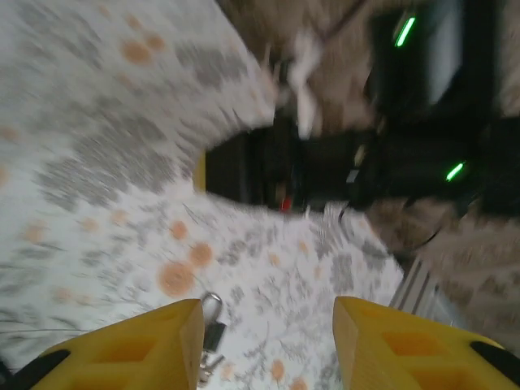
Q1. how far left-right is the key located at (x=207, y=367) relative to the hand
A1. Left 60 mm.

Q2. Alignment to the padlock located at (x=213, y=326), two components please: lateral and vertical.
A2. Left 55 mm, then down 197 mm.

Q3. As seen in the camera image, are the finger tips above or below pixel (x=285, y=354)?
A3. Above.

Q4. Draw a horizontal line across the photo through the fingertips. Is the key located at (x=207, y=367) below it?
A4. Yes.

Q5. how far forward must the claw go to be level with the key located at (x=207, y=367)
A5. 149 mm.

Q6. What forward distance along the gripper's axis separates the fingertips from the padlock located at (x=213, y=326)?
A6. 169 mm.

